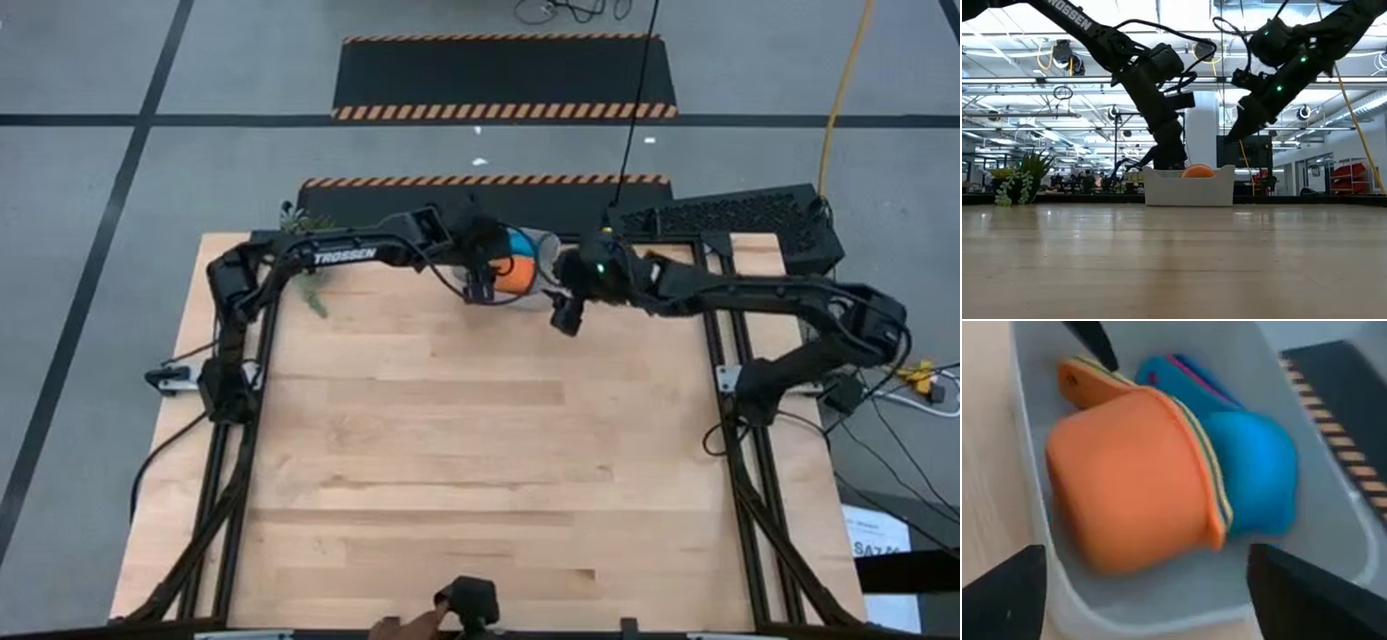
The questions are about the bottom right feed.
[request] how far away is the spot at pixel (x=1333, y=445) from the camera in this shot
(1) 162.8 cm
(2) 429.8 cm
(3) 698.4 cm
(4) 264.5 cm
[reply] 1
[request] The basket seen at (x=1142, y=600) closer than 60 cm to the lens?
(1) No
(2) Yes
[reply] 2
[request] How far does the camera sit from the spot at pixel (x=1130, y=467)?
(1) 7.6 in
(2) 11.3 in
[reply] 1
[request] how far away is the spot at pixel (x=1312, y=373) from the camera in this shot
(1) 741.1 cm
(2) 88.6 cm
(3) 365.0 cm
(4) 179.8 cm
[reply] 4
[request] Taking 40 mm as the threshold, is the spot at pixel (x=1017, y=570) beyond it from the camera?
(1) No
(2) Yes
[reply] 2
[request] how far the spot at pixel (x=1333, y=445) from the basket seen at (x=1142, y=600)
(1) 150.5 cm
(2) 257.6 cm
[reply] 1
